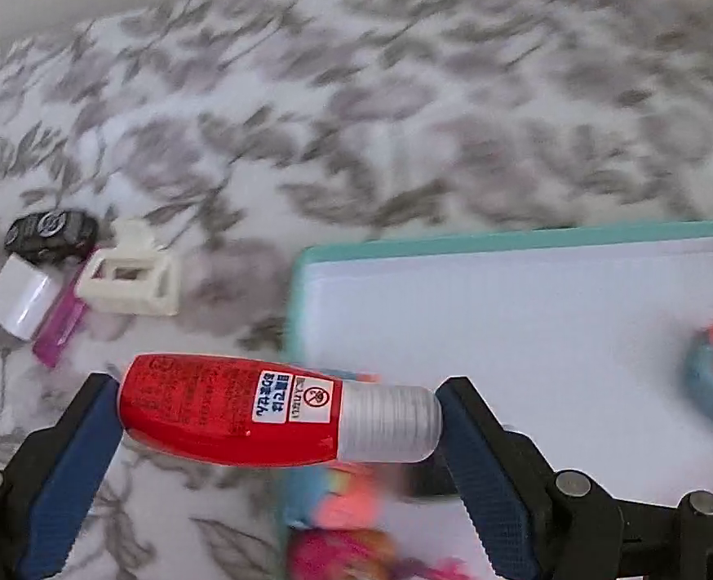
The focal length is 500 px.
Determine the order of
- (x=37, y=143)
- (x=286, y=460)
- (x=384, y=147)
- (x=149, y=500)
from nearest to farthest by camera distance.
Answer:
(x=286, y=460)
(x=149, y=500)
(x=384, y=147)
(x=37, y=143)

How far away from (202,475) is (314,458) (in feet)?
0.491

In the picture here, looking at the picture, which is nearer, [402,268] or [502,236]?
[502,236]

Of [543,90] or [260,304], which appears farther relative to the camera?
[543,90]

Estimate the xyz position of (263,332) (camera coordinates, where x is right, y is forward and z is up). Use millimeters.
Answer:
(-48, 259, -22)

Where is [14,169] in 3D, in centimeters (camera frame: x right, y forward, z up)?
(-27.4, 32.9, 9.4)

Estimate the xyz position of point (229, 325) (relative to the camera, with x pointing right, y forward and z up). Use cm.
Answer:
(-6.7, 26.3, -2.0)

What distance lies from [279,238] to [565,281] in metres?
0.160

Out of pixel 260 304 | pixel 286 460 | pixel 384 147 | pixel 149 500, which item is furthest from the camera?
pixel 384 147

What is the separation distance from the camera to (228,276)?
274 millimetres

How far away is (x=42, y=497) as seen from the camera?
0.213 feet

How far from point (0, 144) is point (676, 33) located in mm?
604

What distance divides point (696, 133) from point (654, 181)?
0.225ft

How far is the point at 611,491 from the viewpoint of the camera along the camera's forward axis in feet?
0.684

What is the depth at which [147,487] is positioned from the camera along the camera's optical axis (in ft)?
0.750

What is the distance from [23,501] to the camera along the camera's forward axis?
0.204ft

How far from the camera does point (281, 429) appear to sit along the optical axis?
10.5 cm

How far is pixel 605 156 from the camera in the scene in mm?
283

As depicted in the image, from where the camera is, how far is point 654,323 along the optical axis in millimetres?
238

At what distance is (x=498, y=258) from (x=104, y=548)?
0.254 m

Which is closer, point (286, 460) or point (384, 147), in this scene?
point (286, 460)

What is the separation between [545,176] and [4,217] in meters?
0.381

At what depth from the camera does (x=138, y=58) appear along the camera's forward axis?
1.196ft
